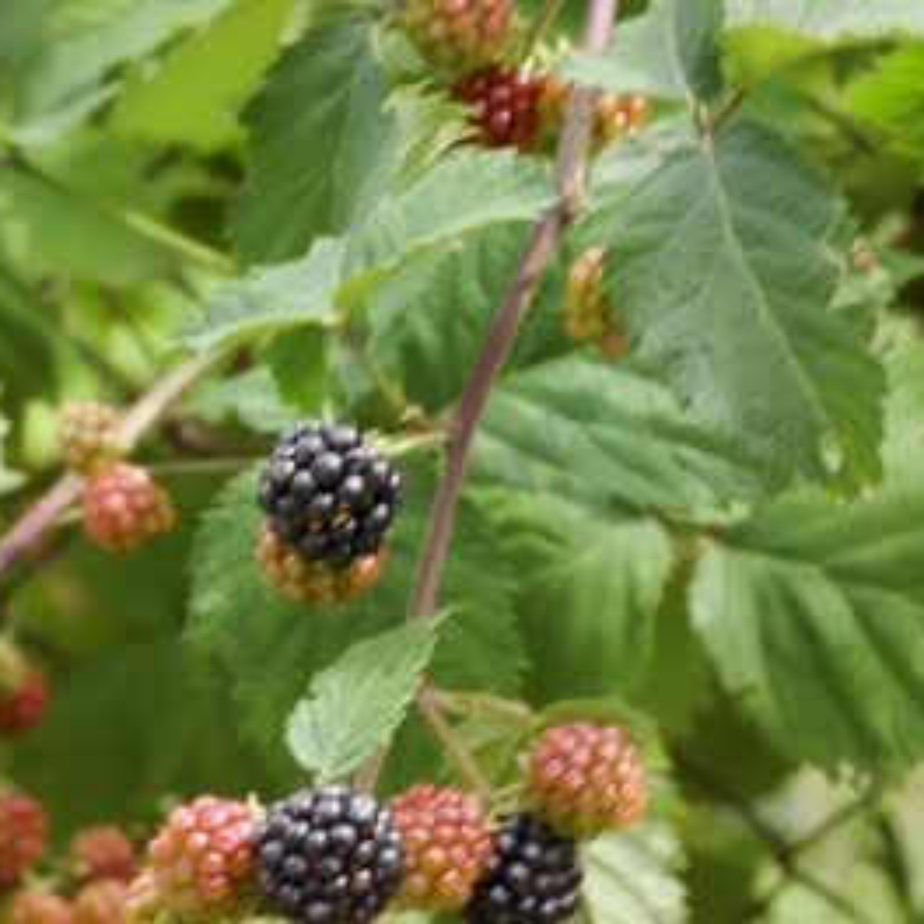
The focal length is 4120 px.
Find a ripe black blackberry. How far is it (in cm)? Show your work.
Location: (330, 491)
Edge pixels: (285, 432), (369, 554)
Size in the image = √((369 − 285)² + (554 − 432)²) = 148 px
Real size ≈ 2.0 cm
Depth = focal length × real size ÷ size in the image = 4120 × 2.0 ÷ 148 = 55.7 cm
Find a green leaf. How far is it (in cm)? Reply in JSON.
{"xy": [922, 610], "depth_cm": 65.3}
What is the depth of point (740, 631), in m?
0.661
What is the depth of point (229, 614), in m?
0.612
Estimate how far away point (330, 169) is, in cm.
61.2
